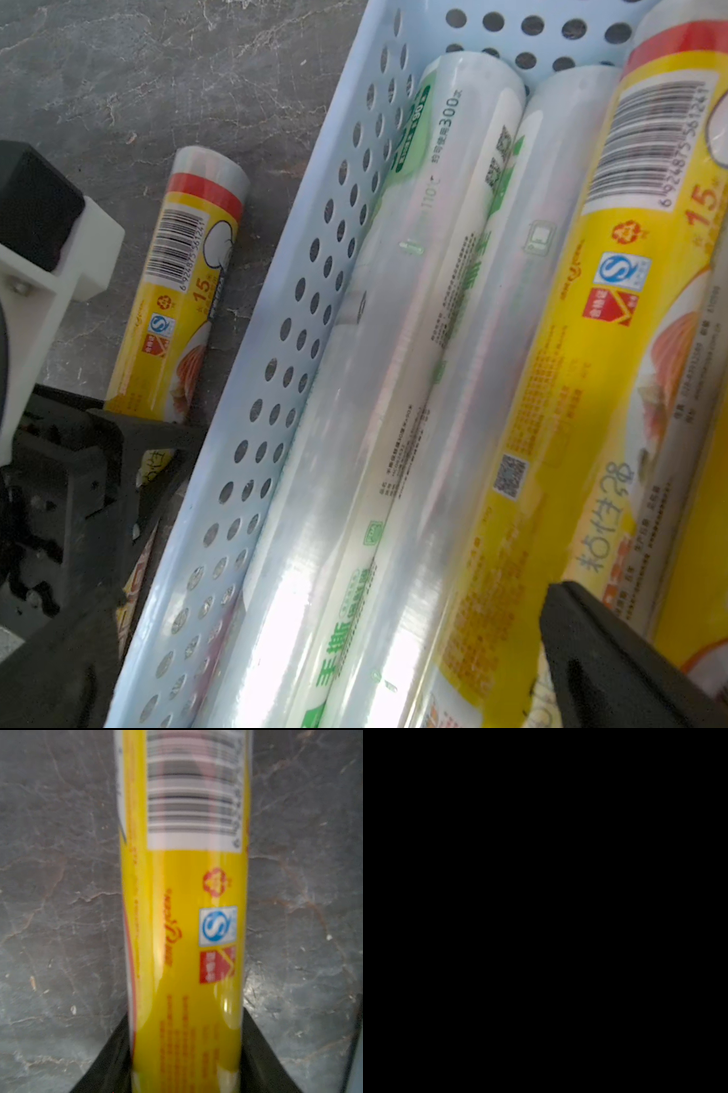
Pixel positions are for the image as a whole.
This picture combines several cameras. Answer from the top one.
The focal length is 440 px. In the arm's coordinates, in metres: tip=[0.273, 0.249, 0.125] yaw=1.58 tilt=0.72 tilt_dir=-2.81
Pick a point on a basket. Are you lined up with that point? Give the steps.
Basket: at (286, 331)
Where the gripper would land if lowered straight down: (384, 559)
Error right in the picture ≈ -0.031 m
Error up in the picture ≈ 0.078 m
Picture right, in the arm's axes = (cos(yaw), sin(yaw)) = (cos(1.58), sin(1.58)) = (-0.009, 1.000)
Picture up, in the arm's axes = (-sin(yaw), cos(yaw)) = (-1.000, -0.009)
Move = error right × picture right + error up × picture up = -0.031 × (-0.009, 1.000) + 0.078 × (-1.000, -0.009) = (-0.078, -0.032) m
Target = tip + move = (0.273, 0.249) + (-0.078, -0.032) = (0.195, 0.217) m
Length of the move = √((-0.078)² + (-0.032)²) = 0.084 m
Lined up (within 0.02 m)? 0.084 ≥ 0.02, so no
